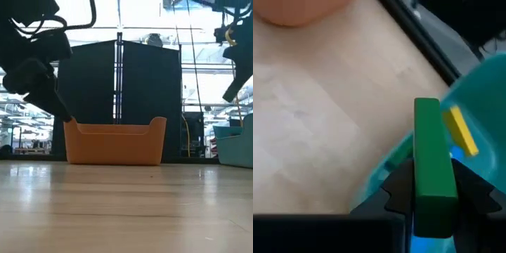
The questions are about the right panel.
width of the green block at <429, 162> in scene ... 14 mm
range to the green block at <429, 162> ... 89 mm
